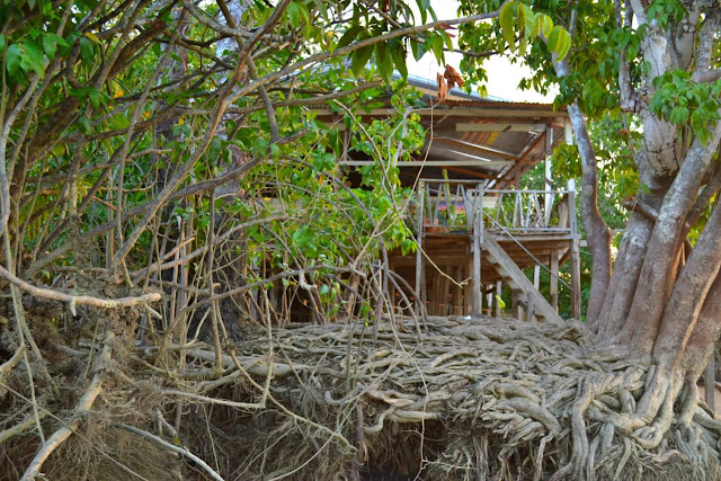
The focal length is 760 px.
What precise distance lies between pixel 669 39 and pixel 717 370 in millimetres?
8780

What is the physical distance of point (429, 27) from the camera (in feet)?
9.15

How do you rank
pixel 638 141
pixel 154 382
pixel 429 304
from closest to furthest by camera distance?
pixel 154 382, pixel 638 141, pixel 429 304

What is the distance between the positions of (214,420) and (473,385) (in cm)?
190

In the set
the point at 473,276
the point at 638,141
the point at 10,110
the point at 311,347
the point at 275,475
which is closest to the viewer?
the point at 10,110

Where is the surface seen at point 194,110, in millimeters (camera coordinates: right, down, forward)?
(-779, -607, 3557)

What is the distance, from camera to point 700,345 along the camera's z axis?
5.79 metres

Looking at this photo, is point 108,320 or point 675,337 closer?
point 108,320

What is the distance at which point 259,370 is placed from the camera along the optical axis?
16.2ft

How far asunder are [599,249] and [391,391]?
9.41 ft

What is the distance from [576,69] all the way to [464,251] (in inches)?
225

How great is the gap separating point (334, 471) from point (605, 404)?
6.18 feet

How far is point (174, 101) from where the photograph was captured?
13.5 ft

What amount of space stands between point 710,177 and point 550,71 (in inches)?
75.6

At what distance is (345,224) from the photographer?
6.54 metres

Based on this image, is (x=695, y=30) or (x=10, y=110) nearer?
(x=10, y=110)

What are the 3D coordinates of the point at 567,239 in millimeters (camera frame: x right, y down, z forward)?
(2930, -16, 10758)

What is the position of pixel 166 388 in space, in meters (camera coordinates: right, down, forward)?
(-1.00, 0.76, 3.91)

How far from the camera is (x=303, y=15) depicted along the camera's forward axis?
2.55 metres

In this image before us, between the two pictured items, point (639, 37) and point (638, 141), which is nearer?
point (639, 37)

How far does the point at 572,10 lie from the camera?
655 cm

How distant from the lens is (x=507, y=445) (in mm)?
4691

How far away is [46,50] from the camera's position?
258cm
